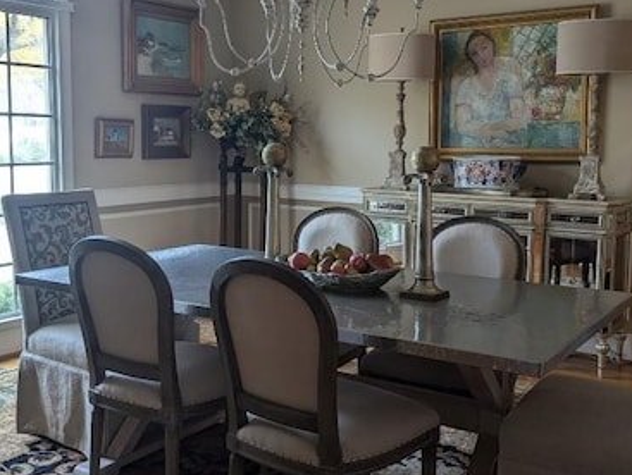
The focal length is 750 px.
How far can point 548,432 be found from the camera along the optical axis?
214cm

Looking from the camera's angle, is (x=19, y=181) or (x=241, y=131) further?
(x=241, y=131)

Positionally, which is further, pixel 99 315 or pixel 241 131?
pixel 241 131

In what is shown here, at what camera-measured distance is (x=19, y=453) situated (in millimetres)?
3087

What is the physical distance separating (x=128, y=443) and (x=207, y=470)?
32 cm

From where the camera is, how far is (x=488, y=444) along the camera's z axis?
2.31 meters

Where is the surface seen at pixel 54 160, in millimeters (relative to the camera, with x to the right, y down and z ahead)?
(-1599, -471, 4614)

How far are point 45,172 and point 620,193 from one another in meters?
3.43

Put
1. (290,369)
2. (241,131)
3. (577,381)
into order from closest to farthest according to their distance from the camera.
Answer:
1. (290,369)
2. (577,381)
3. (241,131)

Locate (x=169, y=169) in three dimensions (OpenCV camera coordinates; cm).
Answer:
(-104, -49, 536)

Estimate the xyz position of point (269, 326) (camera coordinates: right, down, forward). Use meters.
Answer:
(-0.12, 0.24, 2.02)

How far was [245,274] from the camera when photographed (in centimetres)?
201

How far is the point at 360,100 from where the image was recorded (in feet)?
17.1

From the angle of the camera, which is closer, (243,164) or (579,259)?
(579,259)

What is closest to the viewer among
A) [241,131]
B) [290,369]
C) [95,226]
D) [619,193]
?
[290,369]

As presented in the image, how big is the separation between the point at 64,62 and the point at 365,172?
6.89ft

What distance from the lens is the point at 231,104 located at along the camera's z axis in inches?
209

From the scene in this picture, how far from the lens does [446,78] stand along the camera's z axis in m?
4.78

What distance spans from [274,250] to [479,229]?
2.77 feet

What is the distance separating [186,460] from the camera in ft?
9.92

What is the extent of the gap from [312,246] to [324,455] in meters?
1.53

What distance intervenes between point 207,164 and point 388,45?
5.78ft

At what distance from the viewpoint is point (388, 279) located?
259 centimetres
